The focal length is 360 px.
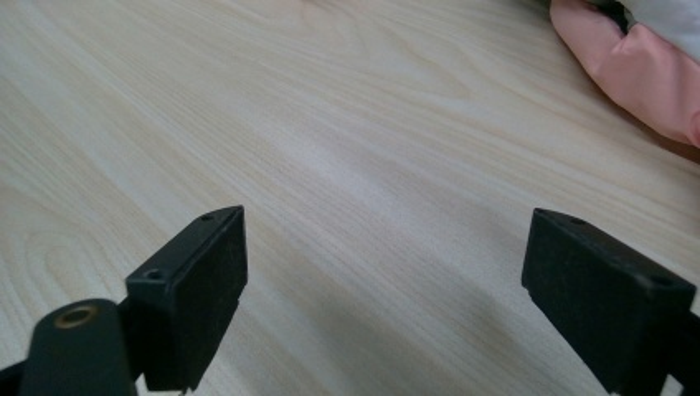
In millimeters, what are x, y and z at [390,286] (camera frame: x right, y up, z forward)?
(15, -31, 126)

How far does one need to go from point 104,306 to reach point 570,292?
0.304ft

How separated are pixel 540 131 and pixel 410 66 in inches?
2.70

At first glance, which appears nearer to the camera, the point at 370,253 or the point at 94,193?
the point at 370,253

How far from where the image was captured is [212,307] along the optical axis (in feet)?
0.253

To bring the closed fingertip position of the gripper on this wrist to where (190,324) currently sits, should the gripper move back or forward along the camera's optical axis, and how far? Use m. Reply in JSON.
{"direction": "back", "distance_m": 0.045}

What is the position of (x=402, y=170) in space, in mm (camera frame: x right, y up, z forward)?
(22, 12, 149)

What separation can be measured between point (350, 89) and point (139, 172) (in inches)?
4.17

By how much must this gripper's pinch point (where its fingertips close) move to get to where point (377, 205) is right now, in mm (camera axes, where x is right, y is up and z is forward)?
(2, 6, 30)

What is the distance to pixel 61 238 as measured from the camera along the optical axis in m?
0.151

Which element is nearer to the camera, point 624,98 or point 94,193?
point 624,98

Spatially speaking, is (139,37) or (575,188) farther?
(139,37)

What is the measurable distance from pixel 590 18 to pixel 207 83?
180 mm

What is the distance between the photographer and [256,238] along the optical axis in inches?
5.56

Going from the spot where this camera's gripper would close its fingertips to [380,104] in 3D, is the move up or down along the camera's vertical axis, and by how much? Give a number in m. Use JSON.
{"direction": "up", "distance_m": 0.052}

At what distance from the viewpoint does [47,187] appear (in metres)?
0.165

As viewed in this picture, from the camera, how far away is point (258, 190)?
0.152m

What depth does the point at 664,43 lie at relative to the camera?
0.407ft

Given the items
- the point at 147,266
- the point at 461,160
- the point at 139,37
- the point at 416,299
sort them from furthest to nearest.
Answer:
1. the point at 139,37
2. the point at 461,160
3. the point at 416,299
4. the point at 147,266

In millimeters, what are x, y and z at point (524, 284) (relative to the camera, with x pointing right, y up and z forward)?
(58, -28, 118)

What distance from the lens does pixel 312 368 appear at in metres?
0.116

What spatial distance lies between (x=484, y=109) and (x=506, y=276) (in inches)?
3.01

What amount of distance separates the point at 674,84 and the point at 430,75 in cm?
9.2

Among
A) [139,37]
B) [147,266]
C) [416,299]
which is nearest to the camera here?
[147,266]

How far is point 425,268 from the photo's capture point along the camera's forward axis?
0.128m

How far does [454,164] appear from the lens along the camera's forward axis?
0.148 meters

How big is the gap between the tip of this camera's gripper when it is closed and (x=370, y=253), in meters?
0.024
